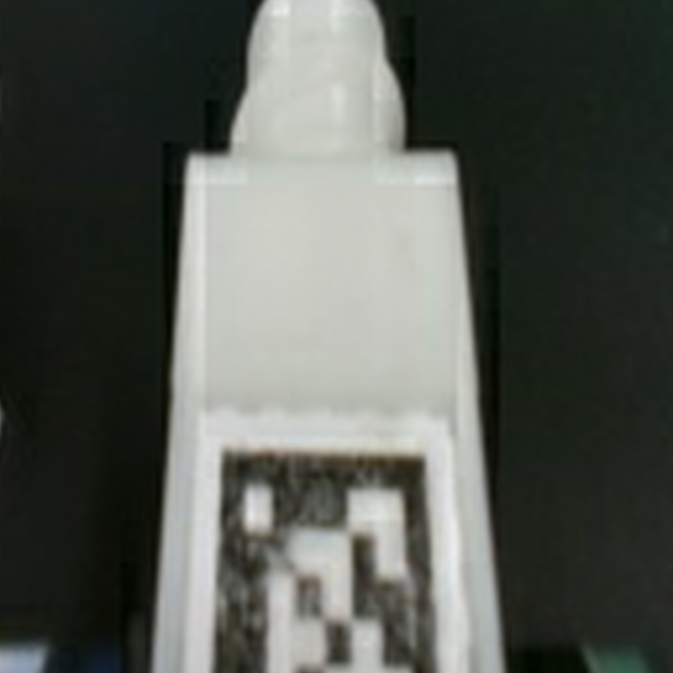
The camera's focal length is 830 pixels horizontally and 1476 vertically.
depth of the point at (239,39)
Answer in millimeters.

145 millimeters

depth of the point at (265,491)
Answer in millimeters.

68 millimeters

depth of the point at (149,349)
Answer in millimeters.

121 millimeters

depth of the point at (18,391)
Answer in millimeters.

119 millimeters

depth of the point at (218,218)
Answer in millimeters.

78 millimeters

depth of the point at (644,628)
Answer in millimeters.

106 millimeters

